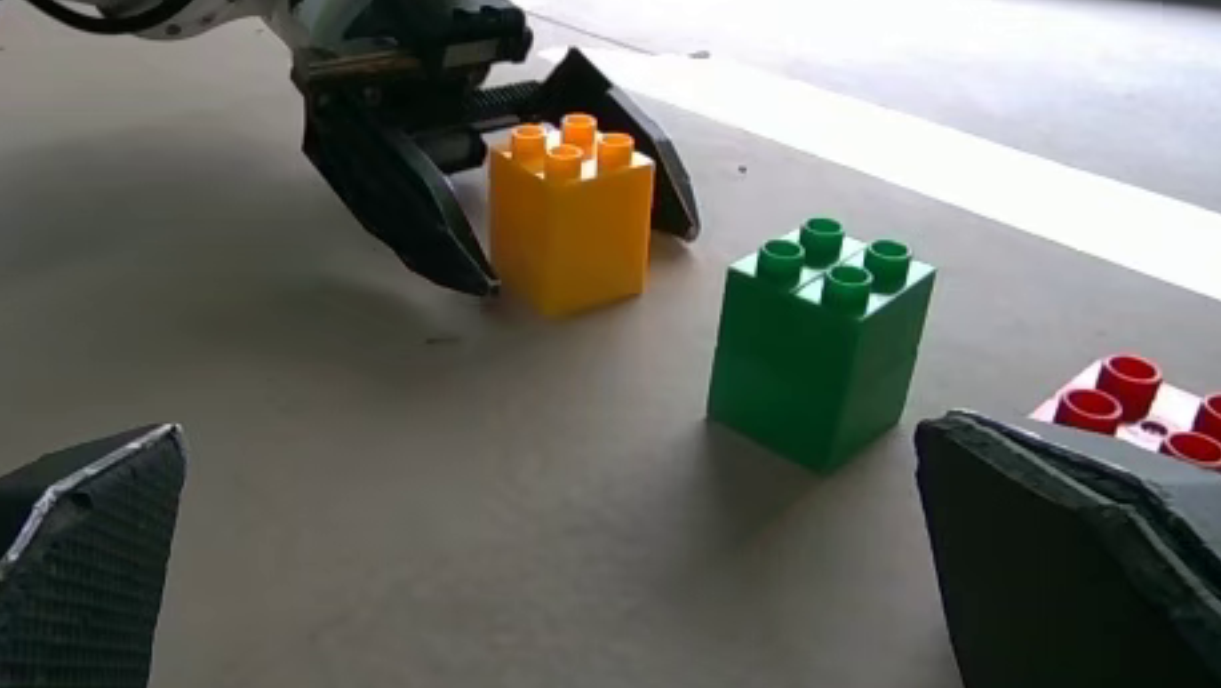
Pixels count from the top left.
Query: For the quickest grab of the green cube located at <827, 310>, should the gripper parked at the left or right edge of the picture be used?
Result: right
Query: Does the yellow cube located at <571, 190> sit sideways between the green cube located at <827, 310> and the image's right edge?
Result: no
Query: Which of the green cube located at <827, 310> or the yellow cube located at <571, 190> survives longer if the picture is cropped downward from its top?
Result: the green cube
